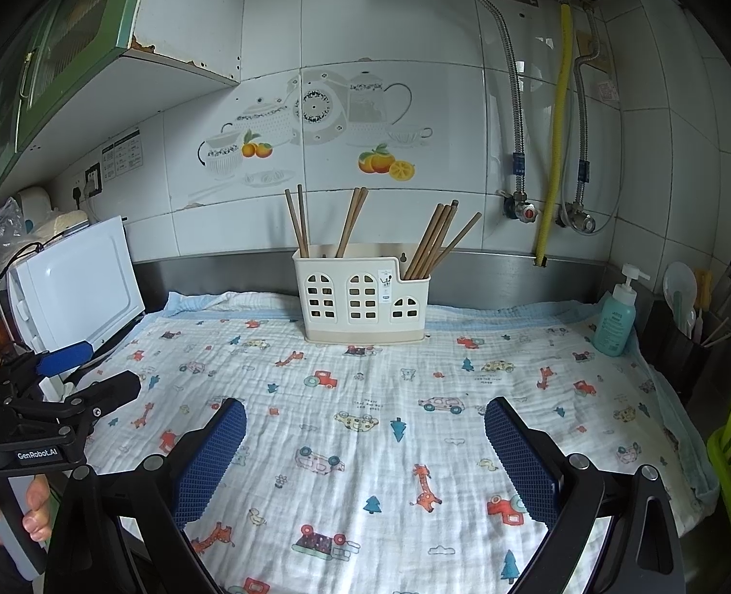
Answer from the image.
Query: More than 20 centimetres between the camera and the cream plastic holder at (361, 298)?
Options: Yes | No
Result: Yes
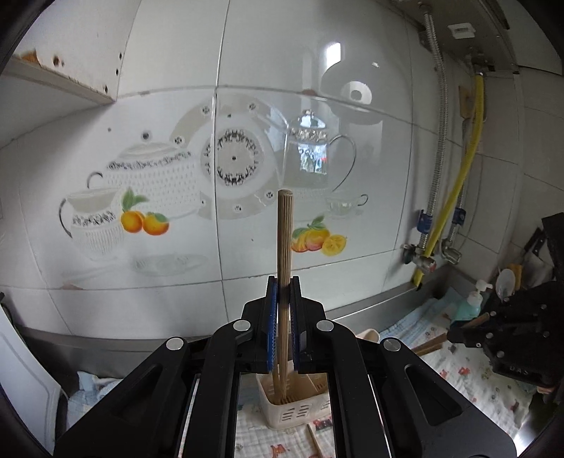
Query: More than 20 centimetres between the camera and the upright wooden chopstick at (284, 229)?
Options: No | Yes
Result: No
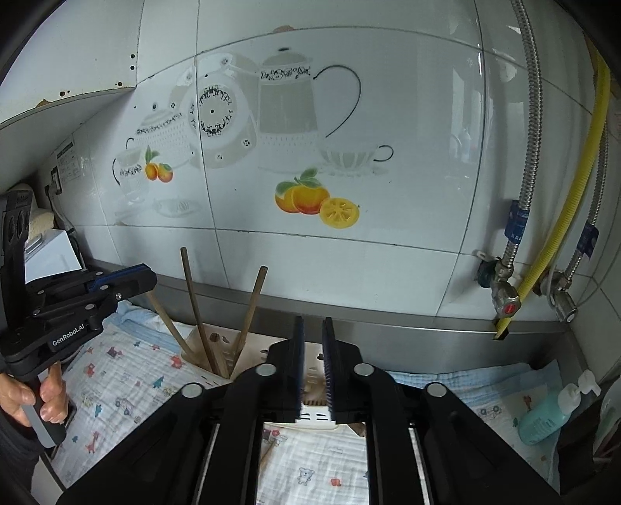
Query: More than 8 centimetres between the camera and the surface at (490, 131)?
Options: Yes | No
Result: Yes
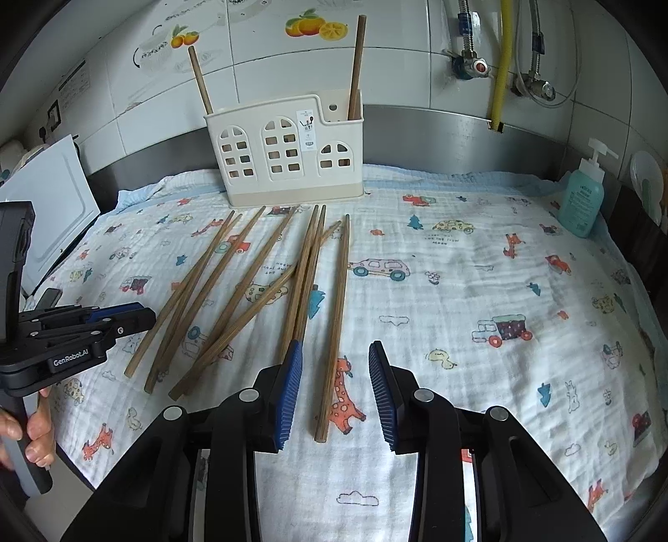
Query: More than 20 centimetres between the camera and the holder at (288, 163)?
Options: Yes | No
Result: Yes
